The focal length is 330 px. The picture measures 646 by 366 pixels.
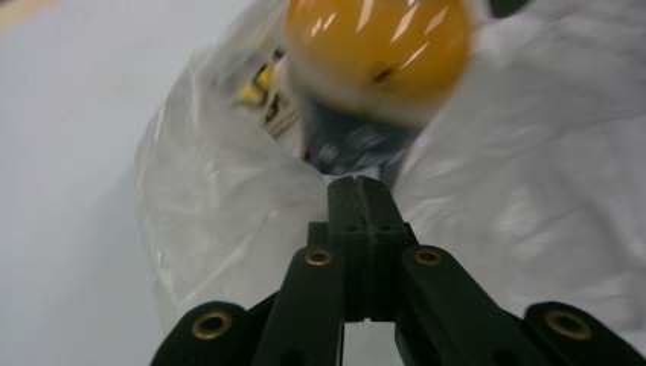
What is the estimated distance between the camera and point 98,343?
16.1 cm

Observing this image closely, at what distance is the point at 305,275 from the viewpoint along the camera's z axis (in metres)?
0.066

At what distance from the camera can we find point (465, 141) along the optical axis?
0.744ft

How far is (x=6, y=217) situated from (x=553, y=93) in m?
0.376

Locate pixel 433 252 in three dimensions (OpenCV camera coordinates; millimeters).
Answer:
(25, 15, 74)

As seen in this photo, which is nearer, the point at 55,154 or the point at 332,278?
the point at 332,278

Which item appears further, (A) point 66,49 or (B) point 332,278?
(A) point 66,49

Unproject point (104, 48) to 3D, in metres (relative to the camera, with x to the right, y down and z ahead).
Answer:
(-0.171, -0.106, 0.256)

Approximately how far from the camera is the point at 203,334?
2.14 inches

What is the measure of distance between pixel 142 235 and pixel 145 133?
7.3cm

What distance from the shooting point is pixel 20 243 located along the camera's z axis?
0.593 feet

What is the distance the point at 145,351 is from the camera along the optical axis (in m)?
0.161

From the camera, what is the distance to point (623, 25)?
305 mm

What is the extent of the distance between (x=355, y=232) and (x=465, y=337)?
36 mm

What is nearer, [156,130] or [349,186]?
[349,186]

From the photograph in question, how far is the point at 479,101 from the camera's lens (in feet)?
0.807
